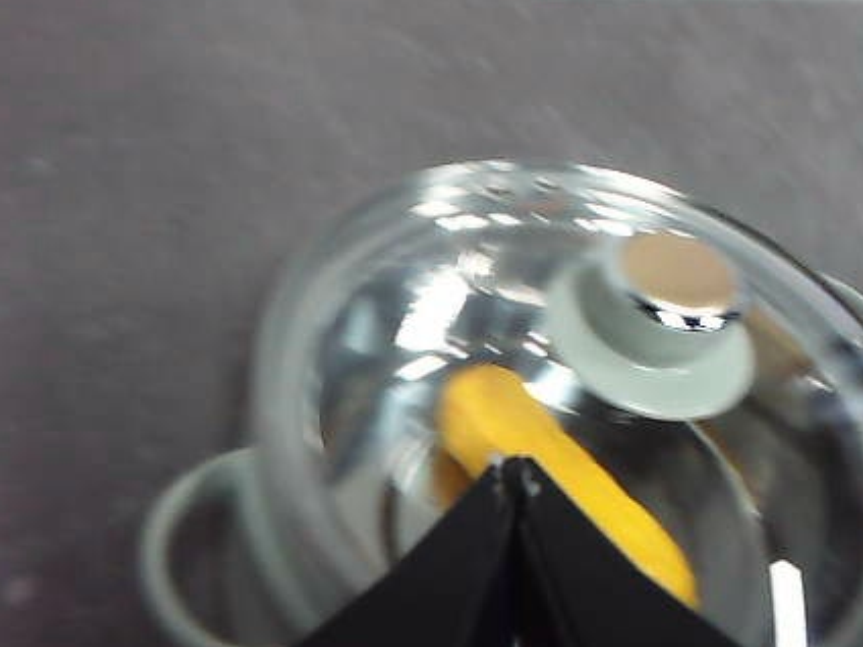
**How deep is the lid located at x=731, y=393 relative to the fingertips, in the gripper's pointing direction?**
139 mm.

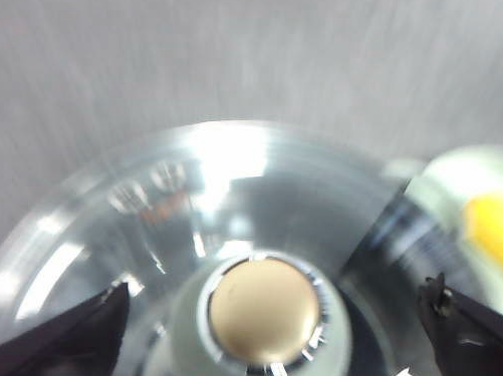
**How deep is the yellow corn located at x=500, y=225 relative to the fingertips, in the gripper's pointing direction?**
226 mm.

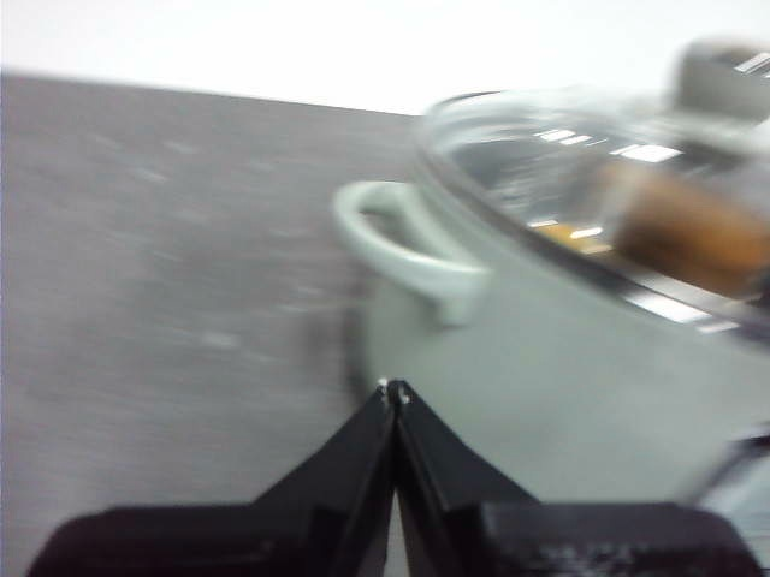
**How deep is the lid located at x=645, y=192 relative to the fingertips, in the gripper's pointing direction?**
153 mm.

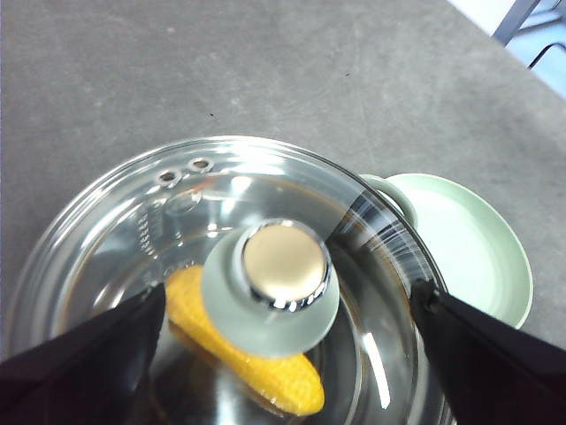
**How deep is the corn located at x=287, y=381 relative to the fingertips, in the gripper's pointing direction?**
89 mm.

